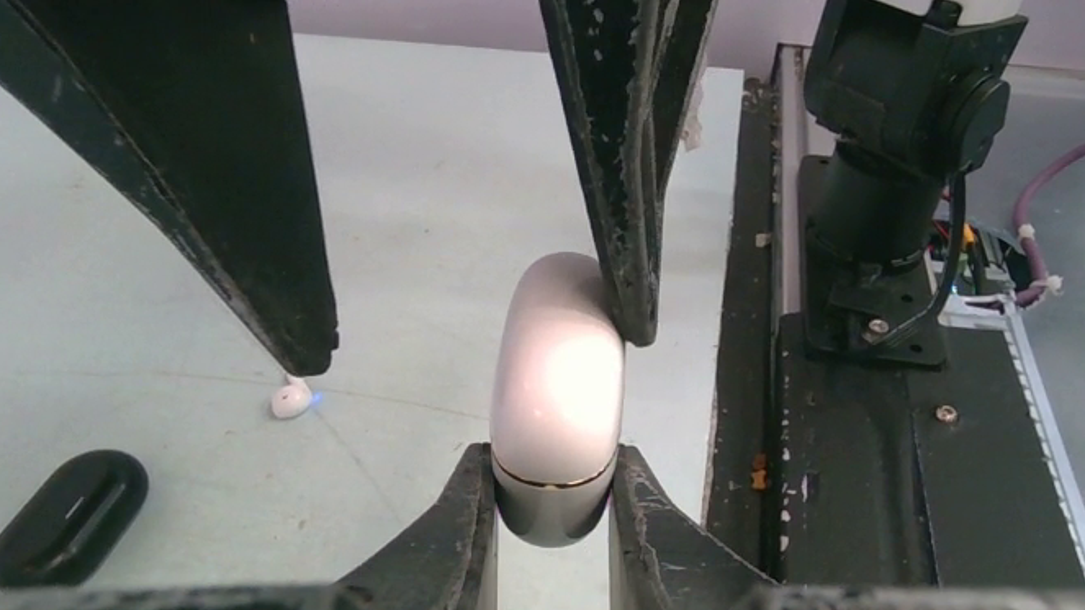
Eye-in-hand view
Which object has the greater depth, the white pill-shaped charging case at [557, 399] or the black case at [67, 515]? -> The black case, it's more distant.
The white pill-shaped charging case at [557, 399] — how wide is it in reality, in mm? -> Approximately 22mm.
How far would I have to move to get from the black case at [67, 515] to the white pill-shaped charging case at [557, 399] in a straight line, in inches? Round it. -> Roughly 10in in a straight line.
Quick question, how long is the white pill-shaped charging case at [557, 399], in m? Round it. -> I'd guess 0.05m.
